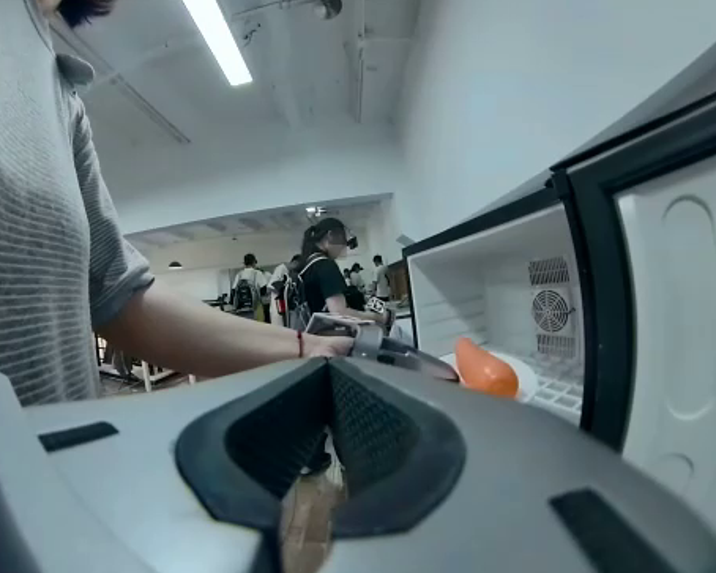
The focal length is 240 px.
When you look at this picture and think about how far things are from the camera, which would you say is nearer, the surface at 477,172 or the surface at 231,164?
[A] the surface at 477,172
[B] the surface at 231,164
A
Estimate, in the real 3D scene, the distance from the surface at 226,65 to the surface at 477,172.
[A] 8.8 m
[B] 3.2 m
[C] 5.3 m
[D] 2.0 m
D
Can you tell how far the surface at 226,65 is from the camera?
[A] 2.2 m
[B] 1.1 m
[C] 0.3 m
[D] 0.6 m
B
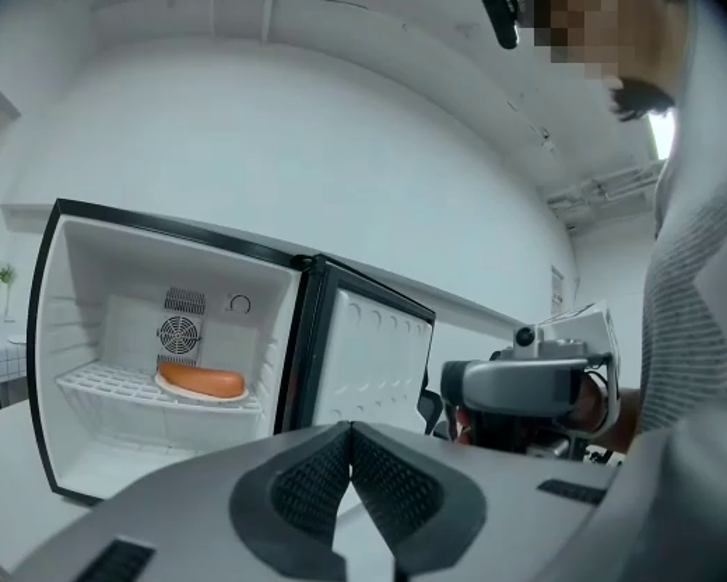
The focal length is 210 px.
When you look at this picture and think about how far things are from the camera, which would you say is nearer, the surface at 428,171 or the surface at 329,183?
[A] the surface at 428,171
[B] the surface at 329,183
B
Estimate, in the real 3D scene, the distance from the surface at 396,193 to the surface at 415,168.
[A] 1.1 m
[B] 0.5 m
[C] 0.3 m
C
Can you tell how far the surface at 473,321 is from the camera?
[A] 2.1 m
[B] 1.3 m
B
